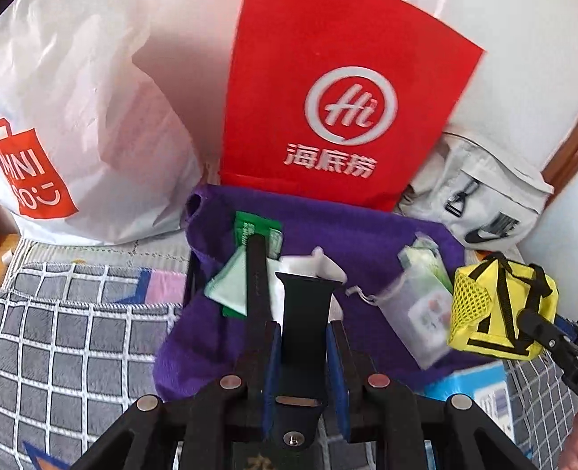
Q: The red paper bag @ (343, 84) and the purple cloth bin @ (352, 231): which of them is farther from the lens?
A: The purple cloth bin
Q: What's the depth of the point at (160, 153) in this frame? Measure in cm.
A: 21.1 cm
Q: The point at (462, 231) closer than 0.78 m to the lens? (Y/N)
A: Y
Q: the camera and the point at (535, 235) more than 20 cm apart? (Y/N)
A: Y
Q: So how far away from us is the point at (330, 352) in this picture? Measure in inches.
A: 3.7 in
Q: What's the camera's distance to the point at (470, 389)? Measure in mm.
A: 180 mm
